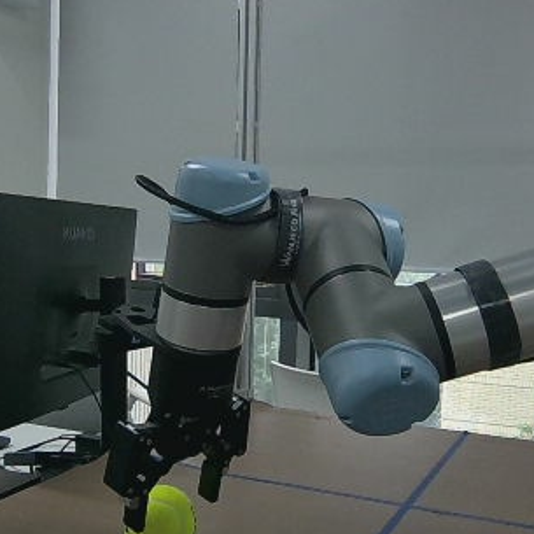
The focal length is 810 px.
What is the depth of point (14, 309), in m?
1.071
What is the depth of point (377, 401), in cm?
52.9
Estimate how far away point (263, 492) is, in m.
0.941
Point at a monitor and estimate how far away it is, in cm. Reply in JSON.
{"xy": [37, 252], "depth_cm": 111.5}
